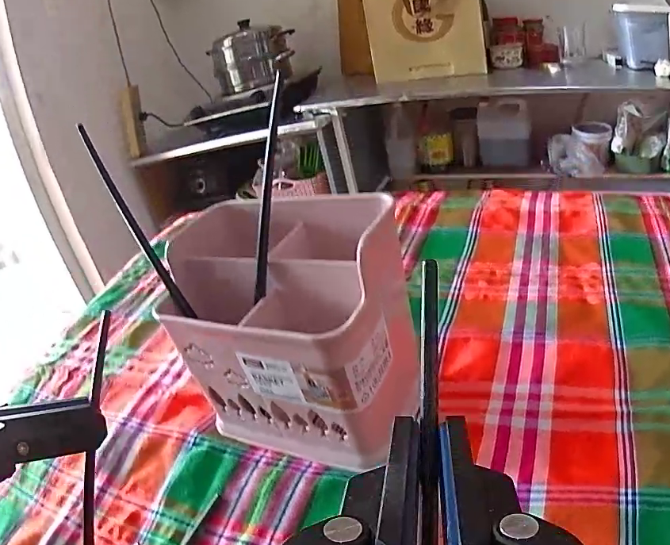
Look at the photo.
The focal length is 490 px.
Of pixel (199,72) and pixel (159,388), which sits deeper in the scene?
pixel (199,72)
From the camera, how far is pixel (487,7), in centimetres? Just the number.
130.8
Find the depth of pixel (365,255). Give it in centimetres. Just the number.
24.4
